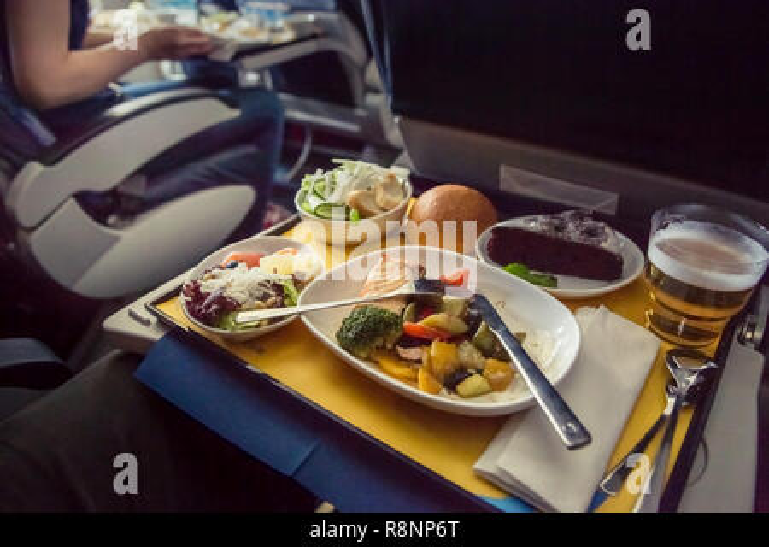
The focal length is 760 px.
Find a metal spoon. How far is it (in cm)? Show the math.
Pixel: (677, 402)
Opposite edges: (645, 511), (692, 351)
Size in the image = √((692 - 645)² + (511 - 351)²) = 167 px
Actual size ≈ 11.1 cm
Depth = focal length × actual size / size in the image = 760 × 11.1 / 167 = 50.5 cm
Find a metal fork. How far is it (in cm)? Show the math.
Pixel: (351, 301)
Opposite edges: (234, 320), (443, 286)
Size in the image = √((443 - 234)² + (320 - 286)²) = 212 px
Actual size ≈ 15.3 cm
Depth = focal length × actual size / size in the image = 760 × 15.3 / 212 = 54.8 cm
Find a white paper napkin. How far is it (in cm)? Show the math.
Pixel: (593, 405)
Opposite edges: (522, 498), (638, 325)
Size in the image = √((638 - 522)² + (498 - 325)²) = 208 px
Actual size ≈ 13.1 cm
Depth = focal length × actual size / size in the image = 760 × 13.1 / 208 = 47.9 cm
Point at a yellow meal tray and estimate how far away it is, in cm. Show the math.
Pixel: (414, 417)
Opposite edges: (158, 305), (680, 433)
Size in the image = √((680 - 158)² + (433 - 305)²) = 537 px
Actual size ≈ 36.0 cm
Depth = focal length × actual size / size in the image = 760 × 36.0 / 537 = 50.9 cm
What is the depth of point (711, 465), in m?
0.48
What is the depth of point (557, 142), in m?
0.65
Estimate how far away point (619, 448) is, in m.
0.48
